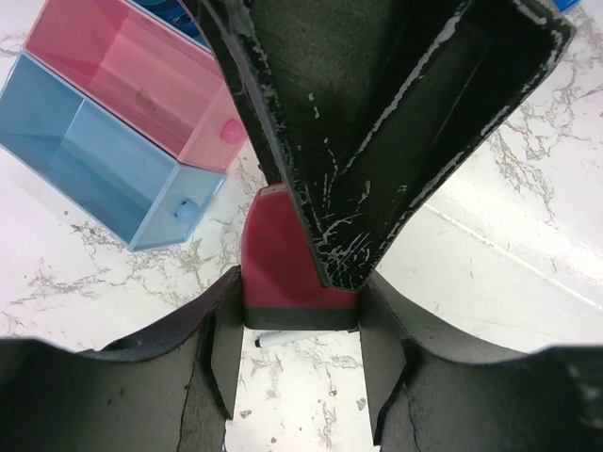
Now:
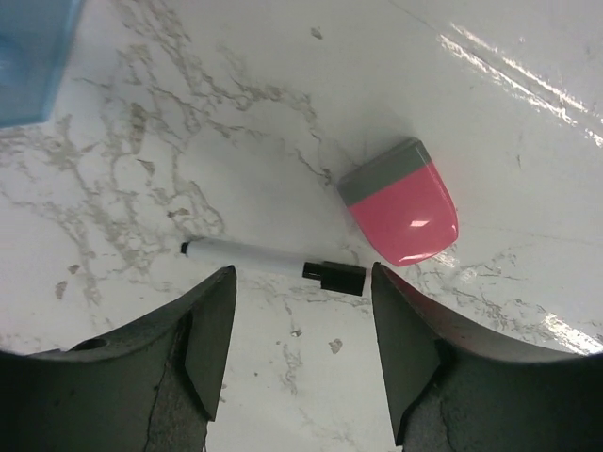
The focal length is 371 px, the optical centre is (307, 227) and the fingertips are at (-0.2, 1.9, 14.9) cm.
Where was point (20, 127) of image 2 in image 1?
[168, 245]
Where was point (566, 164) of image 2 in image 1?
[499, 278]
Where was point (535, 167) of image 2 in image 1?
[481, 279]
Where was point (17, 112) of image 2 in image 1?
[169, 237]
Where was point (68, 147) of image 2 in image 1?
[195, 258]
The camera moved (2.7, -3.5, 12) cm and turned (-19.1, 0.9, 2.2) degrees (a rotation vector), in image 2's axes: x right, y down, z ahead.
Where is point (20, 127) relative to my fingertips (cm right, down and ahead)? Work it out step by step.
Match in image 1: (168, 245)
Lens distortion: small
With the camera's turn undone = (168, 245) rotated by (19.1, -0.9, -2.2) degrees = (154, 124)
Shift in x = 154 - 20 = 134 px
Pixels from centre = 154 - 307 = -153 px
Depth = (focal length * move right - pixels from centre * move ahead) / shift = (371 * 2.7 - (-153) * 12) / 134 = (1001.7 - (-1836)) / 134 = 2837.7 / 134 = 21.2 cm
Right of the camera ~ -16.6 cm
Down from the camera ~ -5.8 cm
From the fingertips = (right, down, depth) - fingertips = (-16.6, -5.8, 21.2) - (-0.2, 1.9, 14.9) = (-16.4, -7.7, 6.3) cm
Between the fingers? no
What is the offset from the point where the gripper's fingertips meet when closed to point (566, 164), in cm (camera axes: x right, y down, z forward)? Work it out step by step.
Match in image 1: (499, 278)
Lens distortion: small
With the camera's turn undone = (499, 278) rotated by (19.1, -0.9, -2.2) degrees = (494, 146)
Shift in x = 494 - 566 = -72 px
Pixels from centre = 494 - 307 = 187 px
Depth = (focal length * move right - pixels from centre * move ahead) / shift = (371 * 2.7 - 187 * 12) / (-72) = (1001.7 - 2244) / (-72) = -1242.3 / (-72) = 17.3 cm
Right of the camera ~ 12.3 cm
Down from the camera ~ -3.0 cm
From the fingertips = (right, down, depth) - fingertips = (12.3, -3.0, 17.3) - (-0.2, 1.9, 14.9) = (12.5, -4.9, 2.4) cm
Between the fingers? no
